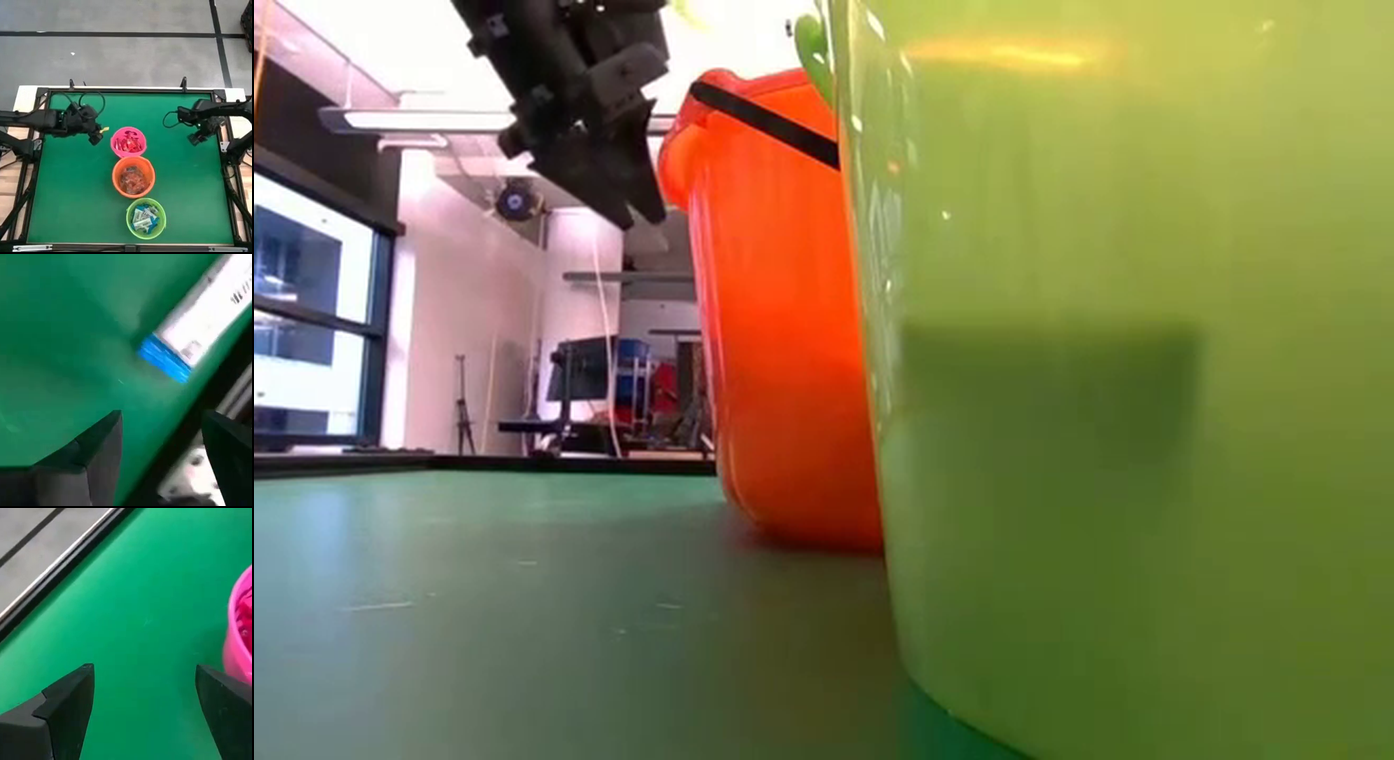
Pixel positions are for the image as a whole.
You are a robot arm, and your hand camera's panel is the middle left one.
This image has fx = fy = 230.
the blue-and-white candy near 211,314 lateral position vs fingertips: 2.1 cm to the right
the blue-and-white candy near 211,314 depth along approach from the gripper tips: 1.7 cm
